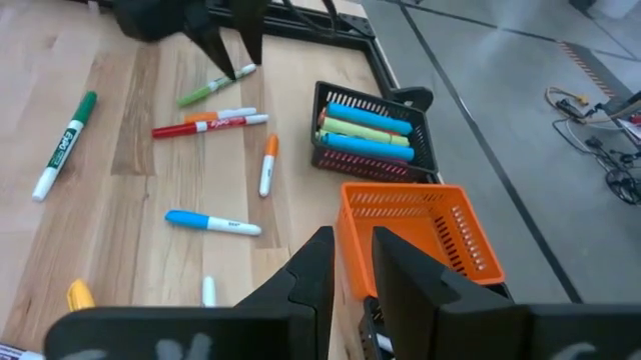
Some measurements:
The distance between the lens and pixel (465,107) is 226 cm.
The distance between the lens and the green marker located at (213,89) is 42 cm.
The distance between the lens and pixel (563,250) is 173 cm.
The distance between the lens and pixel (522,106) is 252 cm.
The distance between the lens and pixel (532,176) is 203 cm.
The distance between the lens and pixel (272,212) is 34 cm.
